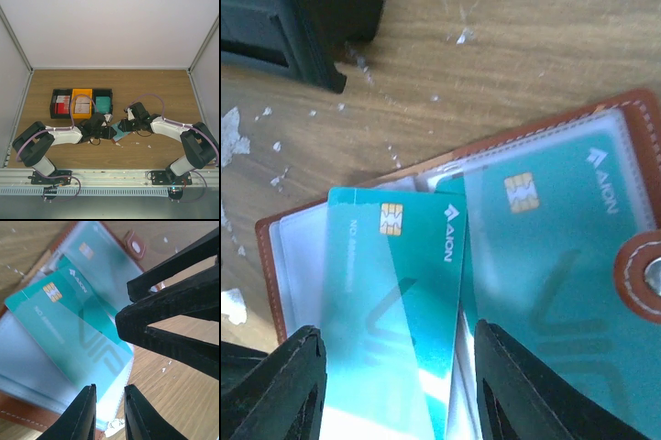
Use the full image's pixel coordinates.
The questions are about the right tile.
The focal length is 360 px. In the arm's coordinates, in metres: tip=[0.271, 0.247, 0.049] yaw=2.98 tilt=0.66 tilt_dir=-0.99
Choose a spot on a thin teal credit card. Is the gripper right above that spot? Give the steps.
Thin teal credit card: pixel (392, 303)
Where the gripper would land: (437, 320)
Gap right in the picture ~ -0.017 m
Gap up in the picture ~ 0.004 m
Picture right, in the arm's axes = (cos(yaw), sin(yaw)) = (cos(2.98), sin(2.98)) = (-0.987, 0.161)
Picture up, in the arm's axes = (-sin(yaw), cos(yaw)) = (-0.161, -0.987)
Move = gap right * picture right + gap up * picture up = -0.017 * (-0.987, 0.161) + 0.004 * (-0.161, -0.987) = (0.016, -0.007) m
Target = tip + move = (0.271, 0.247) + (0.016, -0.007) = (0.287, 0.240) m
Length of the move = sqrt(0.016**2 + (-0.007)**2) = 0.017 m
Lined up (within 0.02 m)? 0.017 < 0.02, so yes
